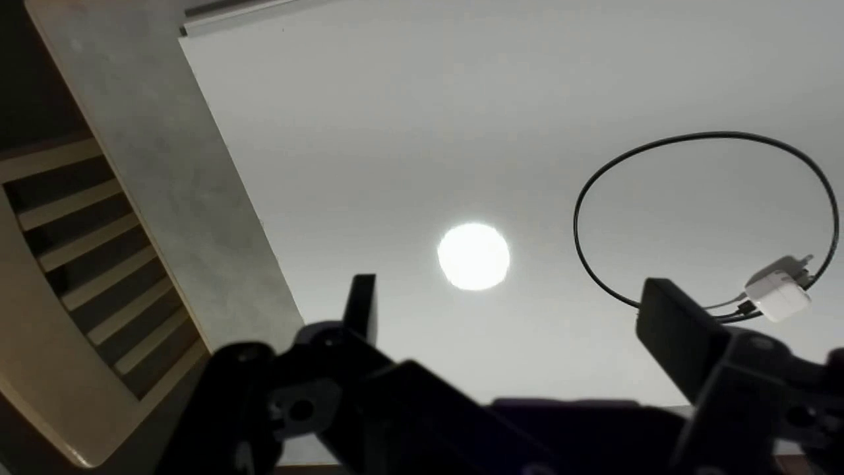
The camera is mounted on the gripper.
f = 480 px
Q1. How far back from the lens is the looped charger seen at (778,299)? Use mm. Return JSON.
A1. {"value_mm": 537}

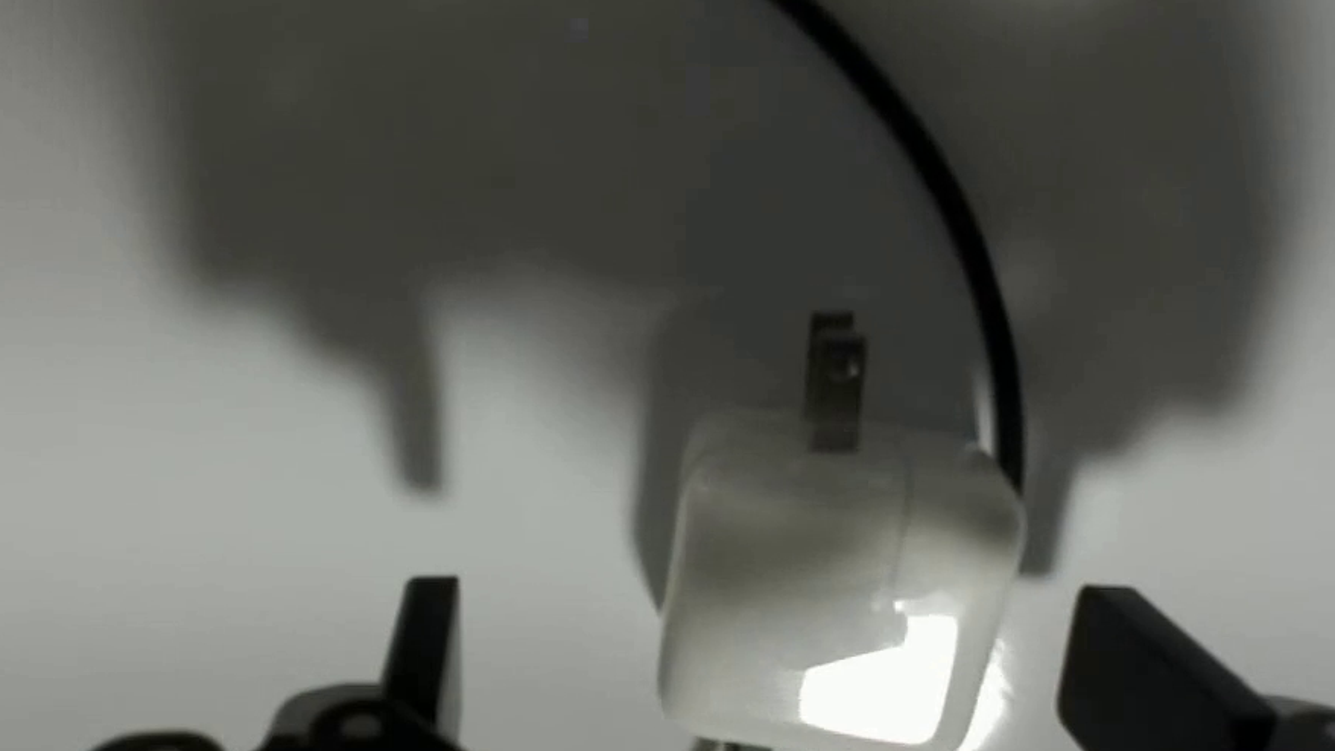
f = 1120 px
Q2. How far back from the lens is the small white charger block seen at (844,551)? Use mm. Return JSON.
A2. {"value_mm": 150}

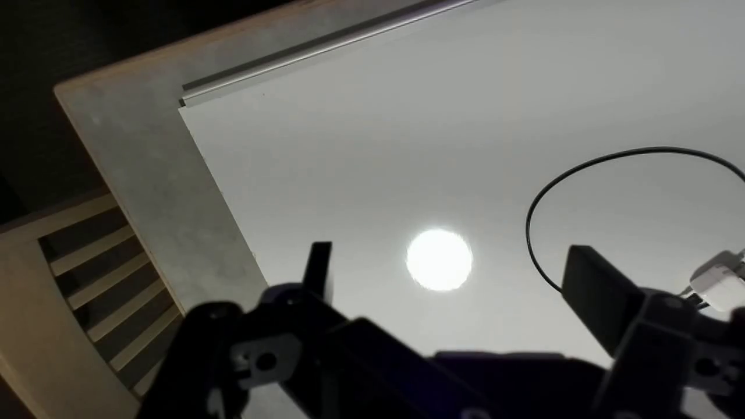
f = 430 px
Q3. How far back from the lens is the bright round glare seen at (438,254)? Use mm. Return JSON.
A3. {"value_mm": 578}

